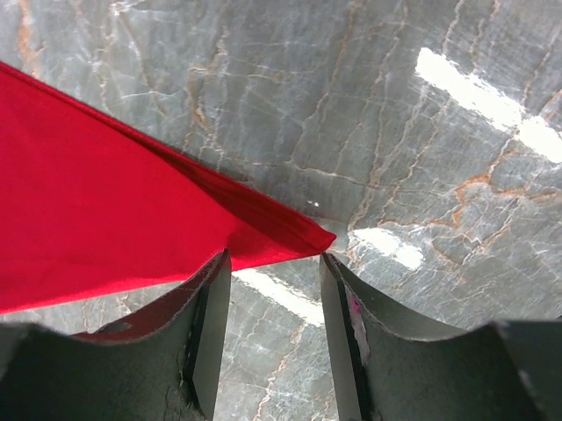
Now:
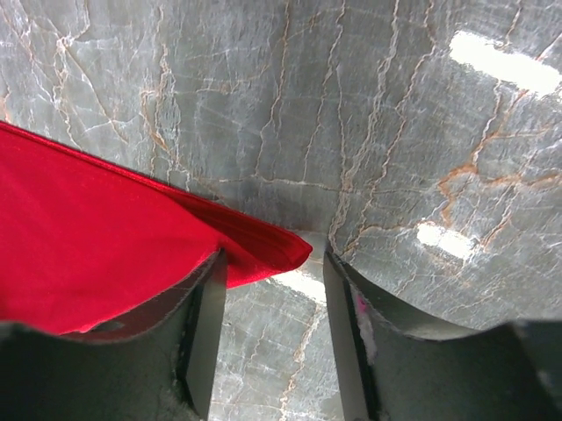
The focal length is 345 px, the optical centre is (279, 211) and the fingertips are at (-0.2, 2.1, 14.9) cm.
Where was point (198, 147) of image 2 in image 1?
[238, 129]
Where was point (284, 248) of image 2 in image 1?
[304, 233]
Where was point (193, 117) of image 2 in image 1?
[239, 99]
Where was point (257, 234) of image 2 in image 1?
[280, 218]
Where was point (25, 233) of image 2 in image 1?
[31, 194]
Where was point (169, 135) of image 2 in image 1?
[210, 113]
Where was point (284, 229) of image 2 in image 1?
[307, 216]
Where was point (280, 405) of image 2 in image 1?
[266, 385]
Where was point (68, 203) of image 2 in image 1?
[88, 168]
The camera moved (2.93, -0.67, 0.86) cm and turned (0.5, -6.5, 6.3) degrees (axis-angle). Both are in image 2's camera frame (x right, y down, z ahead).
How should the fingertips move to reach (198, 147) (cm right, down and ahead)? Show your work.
Same point in image 1: (238, 129)
Lens distortion: small
Without the rotation = (238, 129) rotated by (-0.5, 6.5, -6.3) degrees = (269, 136)
Parallax in x = 269 - 198 = 71 px
Pixels from centre = 269 - 279 = -10 px
Depth = (focal length · move right - pixels from centre · move ahead) / parallax = (345 · 2.93 - (-10) · 0.86) / 71 = (1010.85 - (-8.6)) / 71 = 1019.45 / 71 = 14.4 cm
Right of the camera = (x - centre x) · depth / focal length = (198 - 279) · 14.4 / 345 = -3.4 cm
Down from the camera = (y - centre y) · depth / focal length = (147 - 211) · 14.4 / 345 = -2.7 cm
From the fingertips = (right, down, depth) - fingertips = (-3.4, -2.7, 14.4) - (-0.2, 2.1, 14.9) = (-3.2, -4.8, -0.5) cm
Is that point where the fingertips would close? no
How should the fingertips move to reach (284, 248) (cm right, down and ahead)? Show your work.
Same point in image 1: (304, 233)
Lens distortion: small
Without the rotation = (304, 233) rotated by (-0.5, 6.5, -6.3) degrees = (346, 231)
Parallax in x = 346 - 284 = 62 px
Pixels from centre = 346 - 279 = 67 px
Depth = (focal length · move right - pixels from centre · move ahead) / parallax = (345 · 2.93 - 67 · 0.86) / 62 = (1010.85 - 57.62) / 62 = 953.23 / 62 = 15.4 cm
Right of the camera = (x - centre x) · depth / focal length = (284 - 279) · 15.4 / 345 = 0.2 cm
Down from the camera = (y - centre y) · depth / focal length = (248 - 211) · 15.4 / 345 = 1.7 cm
From the fingertips = (right, down, depth) - fingertips = (0.2, 1.7, 15.4) - (-0.2, 2.1, 14.9) = (0.4, -0.4, 0.5) cm
Is that point where the fingertips would close? maybe
